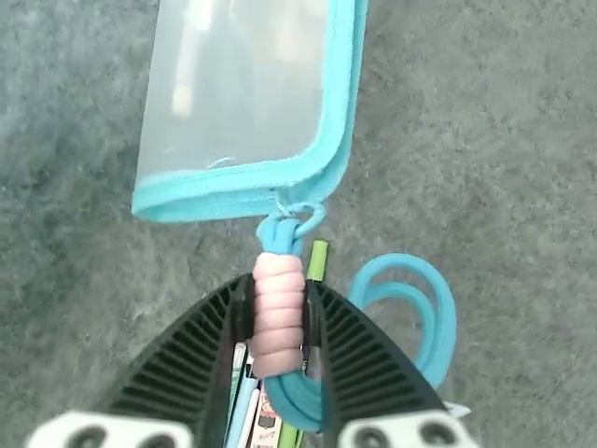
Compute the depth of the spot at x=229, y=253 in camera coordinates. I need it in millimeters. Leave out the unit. 266
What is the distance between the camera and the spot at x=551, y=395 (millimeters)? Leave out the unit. 298
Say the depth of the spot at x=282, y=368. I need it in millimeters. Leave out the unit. 123
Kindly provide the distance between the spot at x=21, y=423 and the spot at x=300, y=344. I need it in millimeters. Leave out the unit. 214
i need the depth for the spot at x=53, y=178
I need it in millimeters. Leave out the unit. 251
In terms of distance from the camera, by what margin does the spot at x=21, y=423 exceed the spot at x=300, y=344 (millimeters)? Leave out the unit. 113
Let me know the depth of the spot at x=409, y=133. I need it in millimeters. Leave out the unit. 288
